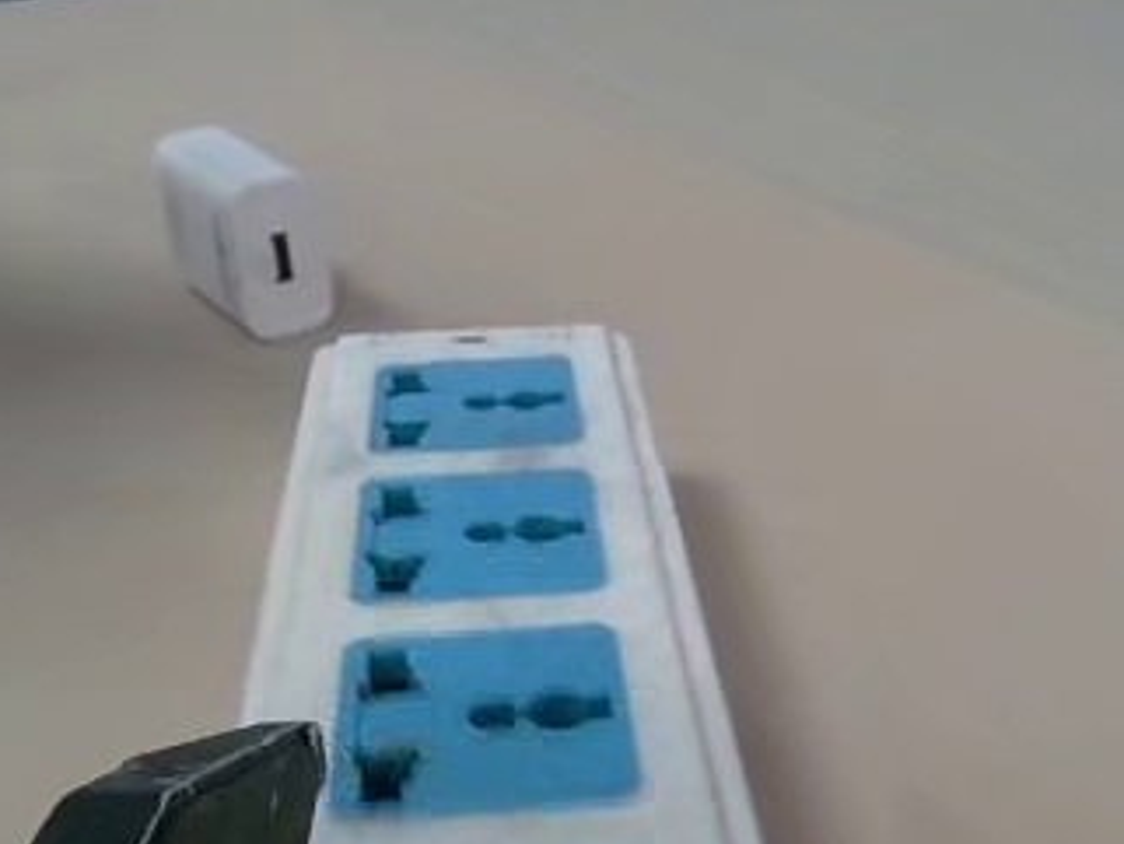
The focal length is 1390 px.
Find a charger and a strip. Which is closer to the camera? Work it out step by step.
Charger: pixel (250, 232), depth: about 31.2 cm
Strip: pixel (498, 667), depth: about 17.2 cm
Depths: 17.2 < 31.2
Closer: strip
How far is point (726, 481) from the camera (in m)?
0.266
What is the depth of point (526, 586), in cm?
18.6
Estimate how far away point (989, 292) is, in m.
0.351
